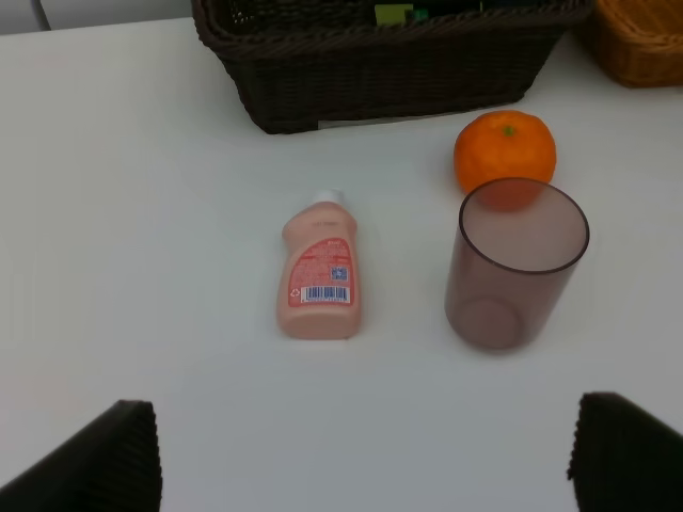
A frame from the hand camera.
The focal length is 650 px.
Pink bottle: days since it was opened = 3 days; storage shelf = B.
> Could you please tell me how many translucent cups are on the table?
There is one translucent cup on the table.
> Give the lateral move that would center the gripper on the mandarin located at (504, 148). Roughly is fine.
Right: 11 centimeters.
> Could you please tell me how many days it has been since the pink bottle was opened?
3 days
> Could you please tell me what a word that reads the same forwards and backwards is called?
A word that reads the same forwards and backwards is called a palindrome.
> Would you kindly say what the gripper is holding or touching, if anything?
Nothing at all
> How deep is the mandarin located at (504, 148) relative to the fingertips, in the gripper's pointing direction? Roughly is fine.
35 centimeters.
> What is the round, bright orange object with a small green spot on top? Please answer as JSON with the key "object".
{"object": "mandarin"}
